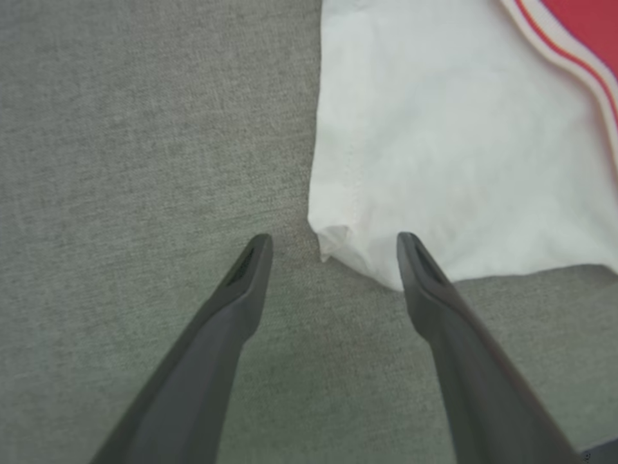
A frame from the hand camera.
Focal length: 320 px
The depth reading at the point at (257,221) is 11 cm.
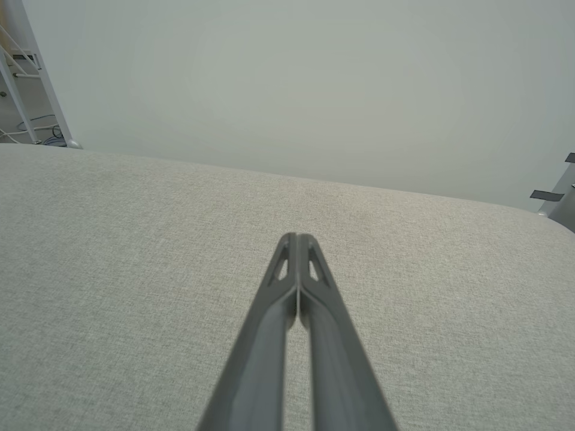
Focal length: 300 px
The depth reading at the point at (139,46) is 59 cm.
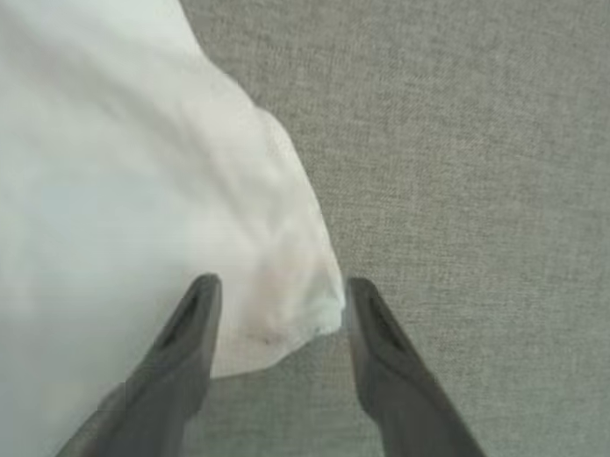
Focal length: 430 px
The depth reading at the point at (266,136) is 11 cm.
